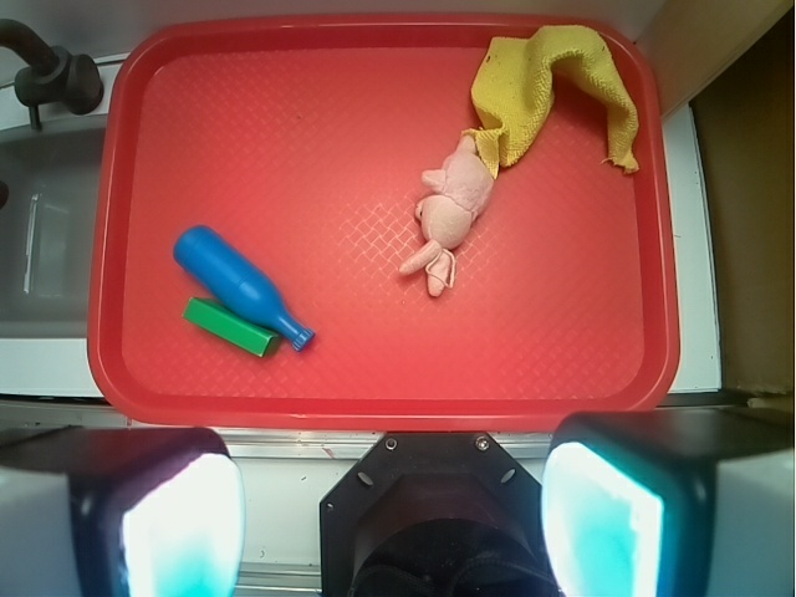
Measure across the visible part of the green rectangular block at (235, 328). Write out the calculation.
Real size: about 6.9 cm
Edge pixels: (188, 304), (269, 346)
Apparent size = sqrt((269 - 188)^2 + (346 - 304)^2) = 91 px
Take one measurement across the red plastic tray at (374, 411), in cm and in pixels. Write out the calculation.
Real size: about 45.0 cm
Edge pixels: (97, 223), (669, 223)
Apparent size = 669 - 97 = 572 px
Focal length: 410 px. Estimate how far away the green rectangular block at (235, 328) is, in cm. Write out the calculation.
Depth = focal length * real size / apparent size = 410 * 6.9 / 91 = 31.1 cm
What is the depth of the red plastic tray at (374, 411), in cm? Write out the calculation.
Depth = focal length * real size / apparent size = 410 * 45.0 / 572 = 32.3 cm
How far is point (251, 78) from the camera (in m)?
0.338
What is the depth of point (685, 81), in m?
0.288
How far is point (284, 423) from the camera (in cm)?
29.8
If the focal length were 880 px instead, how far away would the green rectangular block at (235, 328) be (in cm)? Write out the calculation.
Depth = focal length * real size / apparent size = 880 * 6.9 / 91 = 66.7 cm
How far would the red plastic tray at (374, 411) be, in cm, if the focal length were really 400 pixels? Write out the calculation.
Depth = focal length * real size / apparent size = 400 * 45.0 / 572 = 31.5 cm
